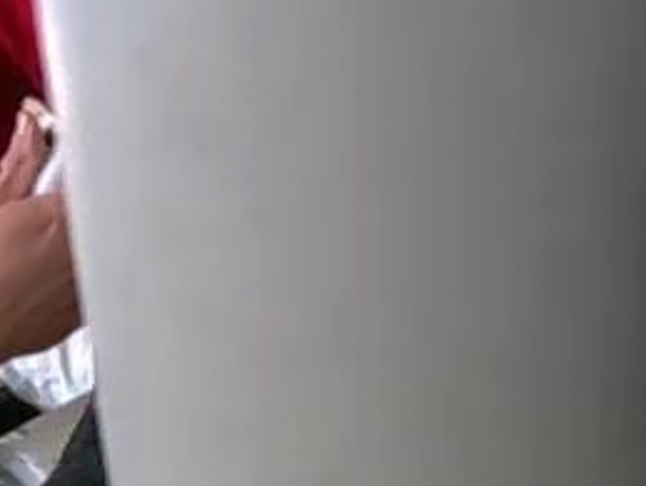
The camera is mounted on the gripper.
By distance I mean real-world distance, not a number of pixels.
distance pixel column 180, row 302 to pixel column 460, row 392 = 0.7 inches
pixel column 380, row 208 depth estimate = 2.1 inches
pixel column 180, row 302 observed depth = 2.4 inches
sensor-to-pixel column 572, row 133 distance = 1.9 inches
Distance (pixel column 380, row 208, pixel column 497, row 400) = 0.5 inches
depth reading for pixel column 535, row 397 = 2.1 inches
depth of pixel column 165, row 145 = 2.5 inches
